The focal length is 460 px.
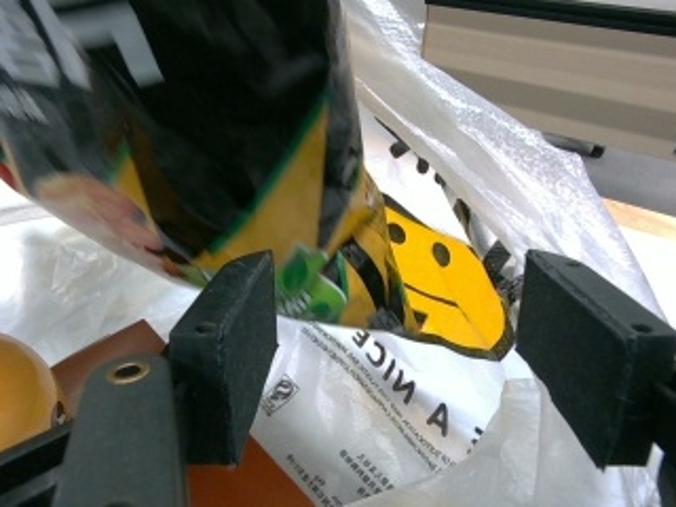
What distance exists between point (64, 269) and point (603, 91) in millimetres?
1383

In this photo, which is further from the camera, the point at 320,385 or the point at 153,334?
the point at 320,385

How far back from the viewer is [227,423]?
0.073 m

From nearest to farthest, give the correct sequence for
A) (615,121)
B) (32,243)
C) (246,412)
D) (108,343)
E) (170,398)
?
(170,398) < (246,412) < (108,343) < (32,243) < (615,121)

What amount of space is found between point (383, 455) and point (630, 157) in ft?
7.287

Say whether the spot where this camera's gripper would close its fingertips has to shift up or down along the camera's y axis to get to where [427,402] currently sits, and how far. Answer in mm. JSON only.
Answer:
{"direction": "down", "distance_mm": 75}

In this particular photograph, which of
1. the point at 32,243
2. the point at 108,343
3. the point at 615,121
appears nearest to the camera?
the point at 108,343

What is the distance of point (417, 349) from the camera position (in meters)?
0.270

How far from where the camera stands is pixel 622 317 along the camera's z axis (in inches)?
2.80

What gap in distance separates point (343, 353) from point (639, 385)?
21.5 cm

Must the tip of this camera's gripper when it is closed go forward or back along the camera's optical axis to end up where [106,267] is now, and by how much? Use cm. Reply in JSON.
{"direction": "forward", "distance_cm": 21.6}

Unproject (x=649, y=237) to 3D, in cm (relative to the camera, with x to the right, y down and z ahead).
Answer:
(27.9, -1.4, 39.6)

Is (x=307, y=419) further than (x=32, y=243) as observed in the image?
No

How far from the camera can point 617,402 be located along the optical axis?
6.9cm

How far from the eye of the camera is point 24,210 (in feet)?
1.208

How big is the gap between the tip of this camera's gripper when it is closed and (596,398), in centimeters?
5.1

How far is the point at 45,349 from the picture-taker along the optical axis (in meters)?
0.279

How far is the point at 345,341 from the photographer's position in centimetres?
27.8

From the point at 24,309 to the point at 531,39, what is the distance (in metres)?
1.384

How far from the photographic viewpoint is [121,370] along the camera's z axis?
0.068m

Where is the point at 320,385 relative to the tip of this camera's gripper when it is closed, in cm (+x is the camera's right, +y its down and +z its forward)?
(-2.4, 6.8, 14.9)

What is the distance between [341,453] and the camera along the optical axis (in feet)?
0.755

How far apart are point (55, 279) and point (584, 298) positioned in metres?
0.336

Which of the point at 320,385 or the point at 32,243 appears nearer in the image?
the point at 320,385

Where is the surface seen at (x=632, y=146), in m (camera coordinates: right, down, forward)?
(0.847, -0.307, 1.274)

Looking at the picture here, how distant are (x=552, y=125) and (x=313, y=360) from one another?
1363 millimetres

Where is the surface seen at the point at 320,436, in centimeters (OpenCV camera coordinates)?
(-0.9, 9.4, 23.7)
